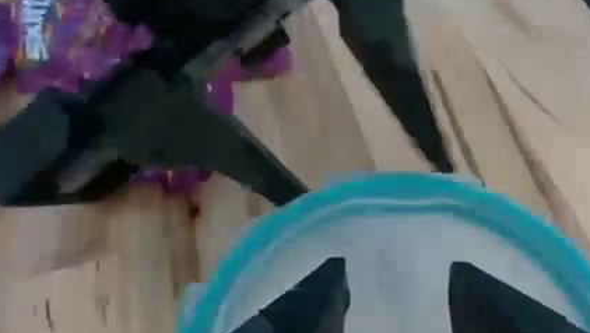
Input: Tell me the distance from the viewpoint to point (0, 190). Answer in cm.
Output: 16.0
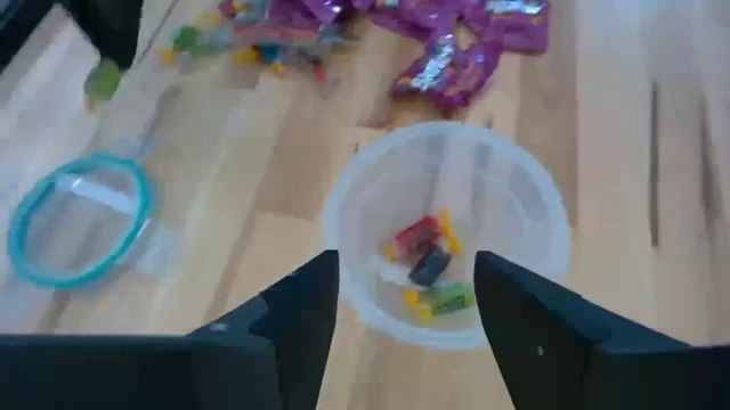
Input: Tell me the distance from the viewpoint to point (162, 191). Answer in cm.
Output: 27.8
